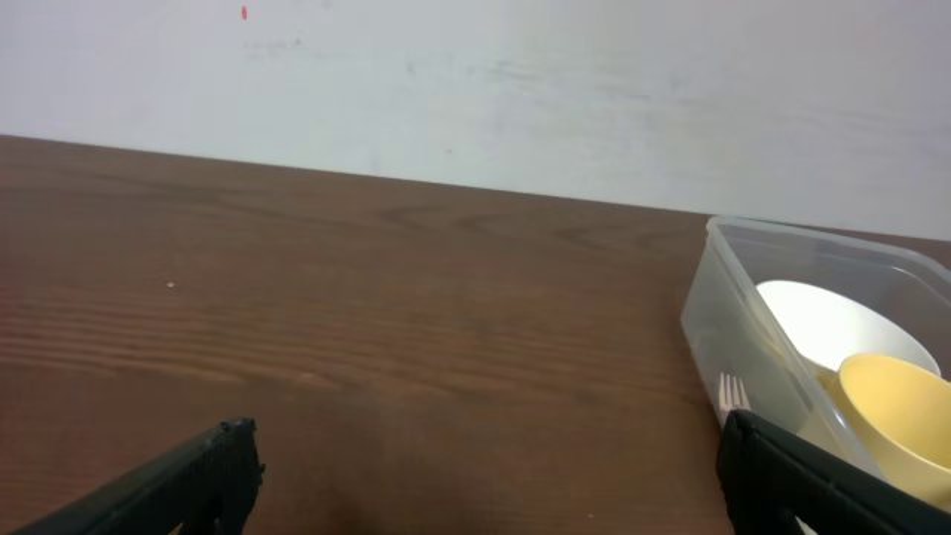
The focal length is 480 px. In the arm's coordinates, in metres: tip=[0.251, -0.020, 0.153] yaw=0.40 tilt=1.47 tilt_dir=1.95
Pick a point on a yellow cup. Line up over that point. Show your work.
Yellow cup: pixel (889, 394)
Spot straight below the gripper: below the picture
Error right in the picture ≈ 0.245 m
Error up in the picture ≈ 0.125 m
Picture right, in the arm's axes = (cos(yaw), sin(yaw)) = (cos(0.40), sin(0.40)) = (0.921, 0.389)
Picture up, in the arm's axes = (-sin(yaw), cos(yaw)) = (-0.389, 0.921)
Move = error right × picture right + error up × picture up = 0.245 × (0.921, 0.389) + 0.125 × (-0.389, 0.921) = (0.177, 0.210) m
New position = tip + move = (0.251, -0.020) + (0.177, 0.210) = (0.428, 0.190) m
Distance to move = √(0.177² + 0.210²) = 0.275 m
Lined up before moving (within 0.02 m)? 0.275 ≥ 0.02, so no
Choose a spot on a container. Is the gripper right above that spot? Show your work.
Container: pixel (883, 275)
Spot straight below the gripper: below the picture
Error right in the picture ≈ 0.351 m
Error up in the picture ≈ 0.268 m
Picture right, in the arm's axes = (cos(yaw), sin(yaw)) = (cos(0.40), sin(0.40)) = (0.921, 0.389)
Picture up, in the arm's axes = (-sin(yaw), cos(yaw)) = (-0.389, 0.921)
Move = error right × picture right + error up × picture up = 0.351 × (0.921, 0.389) + 0.268 × (-0.389, 0.921) = (0.219, 0.383) m
New position = tip + move = (0.251, -0.020) + (0.219, 0.383) = (0.470, 0.363) m
Distance to move = √(0.219² + 0.383²) = 0.441 m
Lined up (within 0.02 m)? 0.441 ≥ 0.02, so no
